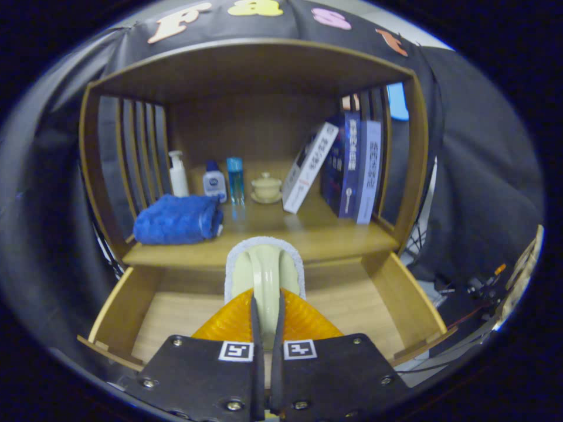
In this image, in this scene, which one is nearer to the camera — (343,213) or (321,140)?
(321,140)

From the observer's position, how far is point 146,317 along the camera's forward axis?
257 mm

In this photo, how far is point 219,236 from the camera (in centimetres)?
36.3

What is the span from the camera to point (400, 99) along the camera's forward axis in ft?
1.802

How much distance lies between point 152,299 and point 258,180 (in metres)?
0.442

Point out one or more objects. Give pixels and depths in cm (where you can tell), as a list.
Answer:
- white pump bottle [178, 173]: 45.4 cm
- wooden countertop [335, 234]: 37.5 cm
- pulled-out wooden drawer [404, 299]: 25.6 cm
- slim clear-blue bottle [235, 180]
- saucer [267, 201]: 50.6 cm
- cleaning brush [265, 276]: 13.5 cm

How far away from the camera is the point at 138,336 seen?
20.5 cm

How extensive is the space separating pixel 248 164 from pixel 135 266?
1.442 feet

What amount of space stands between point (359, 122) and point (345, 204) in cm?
21.5

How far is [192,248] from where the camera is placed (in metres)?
0.317

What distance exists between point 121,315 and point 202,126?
57.5 centimetres

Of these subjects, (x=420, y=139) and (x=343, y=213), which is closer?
(x=420, y=139)

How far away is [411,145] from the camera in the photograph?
0.262 m

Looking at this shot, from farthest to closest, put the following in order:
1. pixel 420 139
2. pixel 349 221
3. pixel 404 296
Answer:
pixel 349 221 → pixel 404 296 → pixel 420 139

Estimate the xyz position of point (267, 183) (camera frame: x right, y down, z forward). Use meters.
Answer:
(-0.037, -0.082, 0.499)

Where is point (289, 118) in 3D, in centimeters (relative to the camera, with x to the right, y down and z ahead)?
(2.9, -32.0, 51.4)

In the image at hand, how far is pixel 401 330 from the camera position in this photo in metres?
0.234

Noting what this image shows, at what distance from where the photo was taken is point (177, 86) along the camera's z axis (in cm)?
28.5
